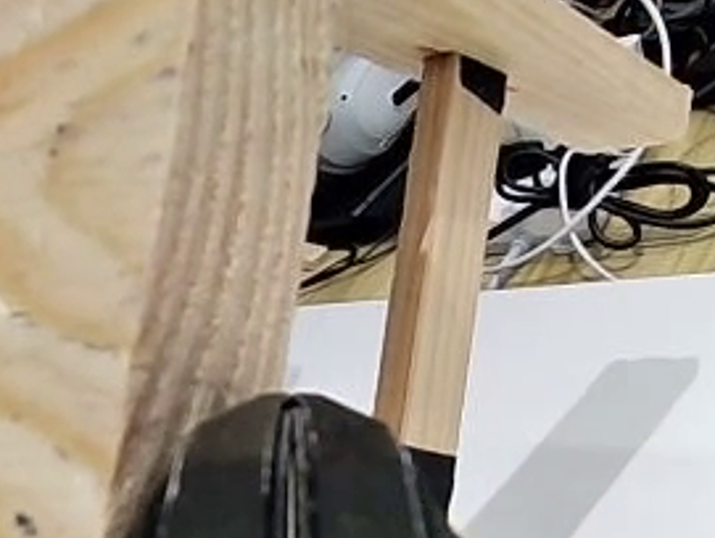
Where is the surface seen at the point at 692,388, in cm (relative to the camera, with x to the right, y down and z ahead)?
(14.3, 5.3, 35.3)

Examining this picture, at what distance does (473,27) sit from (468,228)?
4.1 cm

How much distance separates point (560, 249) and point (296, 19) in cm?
42.2

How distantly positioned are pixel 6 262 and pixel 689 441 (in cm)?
29.7

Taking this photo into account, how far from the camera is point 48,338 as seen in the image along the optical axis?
0.093 metres

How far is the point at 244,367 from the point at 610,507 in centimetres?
25.3

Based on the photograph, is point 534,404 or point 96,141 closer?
point 96,141

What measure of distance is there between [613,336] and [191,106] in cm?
35.1

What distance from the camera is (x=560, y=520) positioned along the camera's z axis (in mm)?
314

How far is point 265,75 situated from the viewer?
0.352 feet

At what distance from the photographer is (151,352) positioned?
0.089m

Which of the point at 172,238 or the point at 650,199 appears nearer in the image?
the point at 172,238

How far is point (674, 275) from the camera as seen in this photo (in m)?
0.436

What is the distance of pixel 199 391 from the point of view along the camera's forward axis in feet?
0.310

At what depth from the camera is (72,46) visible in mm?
105

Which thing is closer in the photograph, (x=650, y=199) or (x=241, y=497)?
(x=241, y=497)

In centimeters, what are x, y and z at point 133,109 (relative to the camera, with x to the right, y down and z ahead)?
(-2.7, -1.9, 9.7)

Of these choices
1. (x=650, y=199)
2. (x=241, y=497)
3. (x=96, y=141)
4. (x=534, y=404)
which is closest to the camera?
(x=241, y=497)

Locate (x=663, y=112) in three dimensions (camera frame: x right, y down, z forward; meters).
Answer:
(0.081, -0.041, 0.229)

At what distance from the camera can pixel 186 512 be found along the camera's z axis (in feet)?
0.237

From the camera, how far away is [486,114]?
188 mm

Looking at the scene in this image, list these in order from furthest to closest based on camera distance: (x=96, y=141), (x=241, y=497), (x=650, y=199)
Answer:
(x=650, y=199) → (x=96, y=141) → (x=241, y=497)
